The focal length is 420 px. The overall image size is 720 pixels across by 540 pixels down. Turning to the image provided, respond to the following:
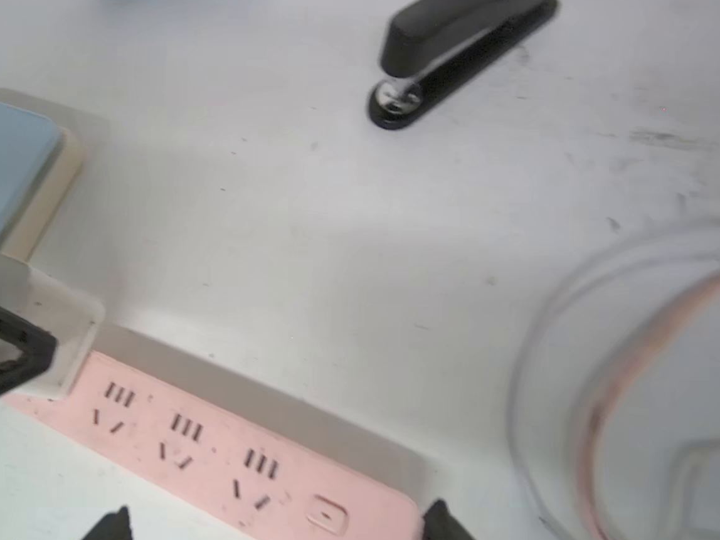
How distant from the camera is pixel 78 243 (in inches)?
10.39

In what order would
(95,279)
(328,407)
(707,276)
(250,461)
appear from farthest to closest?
(707,276)
(95,279)
(328,407)
(250,461)

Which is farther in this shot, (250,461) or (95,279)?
(95,279)

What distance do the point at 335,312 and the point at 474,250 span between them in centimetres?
9.1

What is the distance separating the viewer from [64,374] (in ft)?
0.63

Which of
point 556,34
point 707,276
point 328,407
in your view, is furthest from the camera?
point 556,34

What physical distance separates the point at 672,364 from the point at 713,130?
148 millimetres

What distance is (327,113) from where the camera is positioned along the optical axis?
313 millimetres

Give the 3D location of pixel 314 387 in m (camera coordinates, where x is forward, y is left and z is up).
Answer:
(0.237, 0.027, -0.063)

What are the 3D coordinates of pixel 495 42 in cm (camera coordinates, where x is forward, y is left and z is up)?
(32.9, -8.8, 14.5)

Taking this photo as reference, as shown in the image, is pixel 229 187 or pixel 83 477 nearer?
pixel 83 477

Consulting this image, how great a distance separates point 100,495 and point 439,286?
22.5cm

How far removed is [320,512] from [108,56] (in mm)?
364

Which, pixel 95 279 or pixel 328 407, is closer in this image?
pixel 328 407

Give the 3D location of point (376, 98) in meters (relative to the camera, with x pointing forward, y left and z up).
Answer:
(0.307, -0.008, 0.109)

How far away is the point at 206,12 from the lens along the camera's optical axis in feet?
1.15

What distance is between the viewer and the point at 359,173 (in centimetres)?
29.4

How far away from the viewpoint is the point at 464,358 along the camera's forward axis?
249 millimetres

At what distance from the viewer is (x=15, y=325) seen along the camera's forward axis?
141 millimetres

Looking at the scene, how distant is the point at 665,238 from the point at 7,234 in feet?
1.32

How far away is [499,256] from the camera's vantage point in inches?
10.81

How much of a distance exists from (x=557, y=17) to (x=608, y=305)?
20.5cm

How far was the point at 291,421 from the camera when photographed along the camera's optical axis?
22.8 centimetres
